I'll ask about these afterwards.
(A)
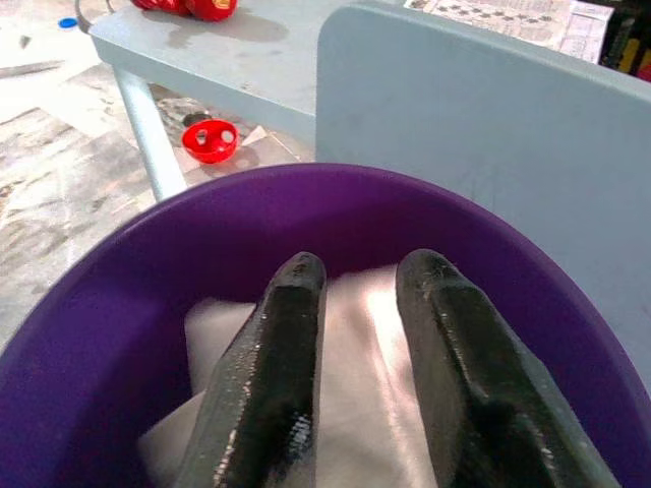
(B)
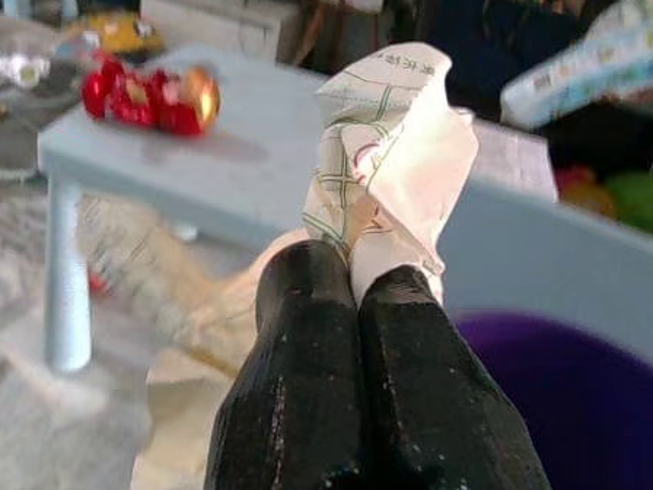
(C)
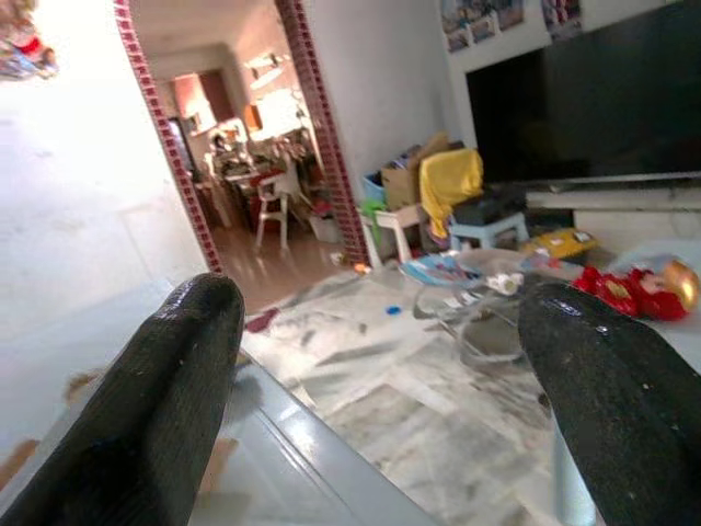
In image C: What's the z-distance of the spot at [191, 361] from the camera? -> 2.7 in.
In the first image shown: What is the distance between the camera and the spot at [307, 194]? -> 10.8 in.
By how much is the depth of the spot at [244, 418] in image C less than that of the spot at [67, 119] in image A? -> 38.1 in.
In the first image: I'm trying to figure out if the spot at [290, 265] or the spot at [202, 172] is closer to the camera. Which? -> The spot at [290, 265].
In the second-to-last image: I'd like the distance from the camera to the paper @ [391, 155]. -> 4.2 in.
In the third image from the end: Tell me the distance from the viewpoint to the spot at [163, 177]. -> 35.8 in.
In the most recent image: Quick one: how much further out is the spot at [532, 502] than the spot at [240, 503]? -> 29.9 in.
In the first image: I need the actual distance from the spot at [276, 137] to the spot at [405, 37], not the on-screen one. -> 38.2 in.
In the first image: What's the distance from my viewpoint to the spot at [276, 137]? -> 48.8 in.
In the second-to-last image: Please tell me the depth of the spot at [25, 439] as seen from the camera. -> 37.2 in.
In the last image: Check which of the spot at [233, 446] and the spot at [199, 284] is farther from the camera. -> The spot at [233, 446].
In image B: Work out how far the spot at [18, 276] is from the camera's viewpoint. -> 47.5 in.
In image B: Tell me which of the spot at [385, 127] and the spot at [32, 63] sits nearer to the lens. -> The spot at [385, 127].
